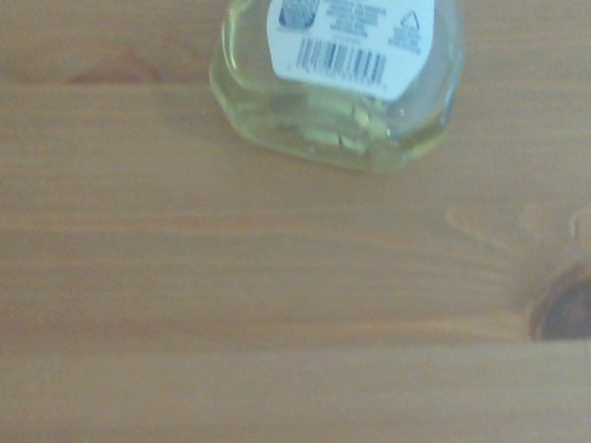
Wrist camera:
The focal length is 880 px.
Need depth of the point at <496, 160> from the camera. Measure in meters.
0.296 m.
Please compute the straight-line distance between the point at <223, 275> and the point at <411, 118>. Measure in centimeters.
7.7 cm.
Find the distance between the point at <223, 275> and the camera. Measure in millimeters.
283 mm.
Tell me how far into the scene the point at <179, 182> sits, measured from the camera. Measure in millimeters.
291 mm.
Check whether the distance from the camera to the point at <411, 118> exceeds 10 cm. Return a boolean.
True
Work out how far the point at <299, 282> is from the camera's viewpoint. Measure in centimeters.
28.3 cm.
